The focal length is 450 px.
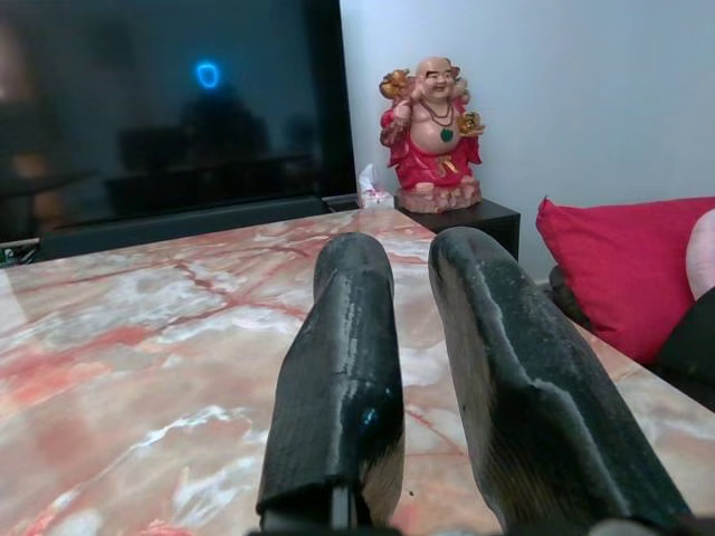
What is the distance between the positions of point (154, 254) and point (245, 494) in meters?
0.565

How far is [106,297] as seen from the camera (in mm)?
571

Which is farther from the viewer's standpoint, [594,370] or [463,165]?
[463,165]

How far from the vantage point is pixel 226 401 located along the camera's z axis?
346 millimetres

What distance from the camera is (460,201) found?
1.392 meters

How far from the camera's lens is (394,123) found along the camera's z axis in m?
1.306

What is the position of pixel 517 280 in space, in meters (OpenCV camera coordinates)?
(0.027, 0.003, 0.076)

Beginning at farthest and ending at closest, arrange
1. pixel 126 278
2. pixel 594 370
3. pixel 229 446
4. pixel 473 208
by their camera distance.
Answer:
pixel 473 208, pixel 126 278, pixel 229 446, pixel 594 370

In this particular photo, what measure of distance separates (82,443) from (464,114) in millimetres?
1306

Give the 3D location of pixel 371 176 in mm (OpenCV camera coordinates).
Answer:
(43, -284, 1453)

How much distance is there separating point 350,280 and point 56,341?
20.20 inches

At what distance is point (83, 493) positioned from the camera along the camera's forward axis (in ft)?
0.901

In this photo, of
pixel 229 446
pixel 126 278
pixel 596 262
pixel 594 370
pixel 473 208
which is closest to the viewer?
pixel 594 370

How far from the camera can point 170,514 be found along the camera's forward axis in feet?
0.833

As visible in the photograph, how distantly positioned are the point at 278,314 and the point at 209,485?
0.222 meters

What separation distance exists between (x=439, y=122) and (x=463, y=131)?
80 mm

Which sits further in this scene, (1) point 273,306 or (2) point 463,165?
(2) point 463,165

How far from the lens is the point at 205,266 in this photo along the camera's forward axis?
64.5 cm

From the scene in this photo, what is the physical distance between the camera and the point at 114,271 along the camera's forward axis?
0.669m

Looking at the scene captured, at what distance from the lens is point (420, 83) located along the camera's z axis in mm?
1322

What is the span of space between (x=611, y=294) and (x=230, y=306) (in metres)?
0.659

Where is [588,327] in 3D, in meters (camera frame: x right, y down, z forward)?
(0.429, 0.118, 0.830)

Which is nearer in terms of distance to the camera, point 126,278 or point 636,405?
point 636,405
